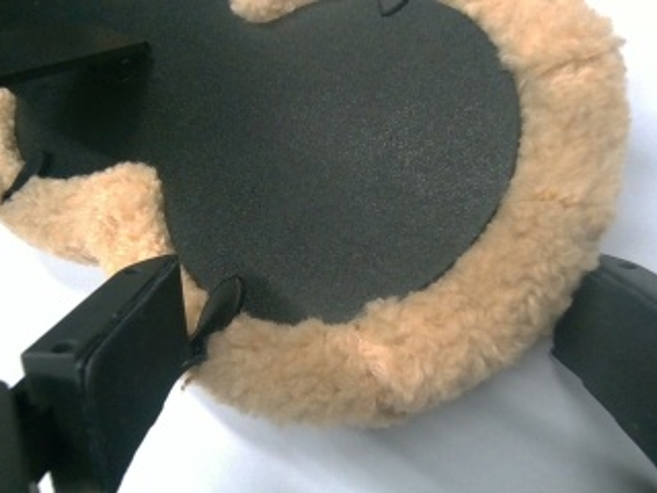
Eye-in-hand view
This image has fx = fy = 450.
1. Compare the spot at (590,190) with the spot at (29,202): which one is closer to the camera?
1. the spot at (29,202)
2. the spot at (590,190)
2
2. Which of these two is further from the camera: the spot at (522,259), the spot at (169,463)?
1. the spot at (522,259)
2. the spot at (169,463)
2
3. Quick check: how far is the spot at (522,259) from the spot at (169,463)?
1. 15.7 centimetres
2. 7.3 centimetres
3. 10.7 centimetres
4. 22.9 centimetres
3
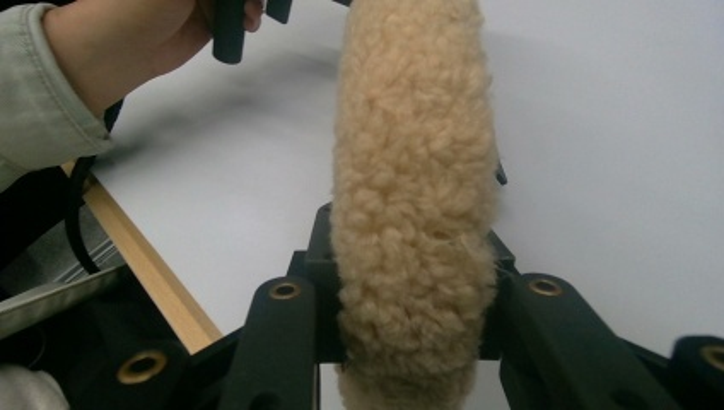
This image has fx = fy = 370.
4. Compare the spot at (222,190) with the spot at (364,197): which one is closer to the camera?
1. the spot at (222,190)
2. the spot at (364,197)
2
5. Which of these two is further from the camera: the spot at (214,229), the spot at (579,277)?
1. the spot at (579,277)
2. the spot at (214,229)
2
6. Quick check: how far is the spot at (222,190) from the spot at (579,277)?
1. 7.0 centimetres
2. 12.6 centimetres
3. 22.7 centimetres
3
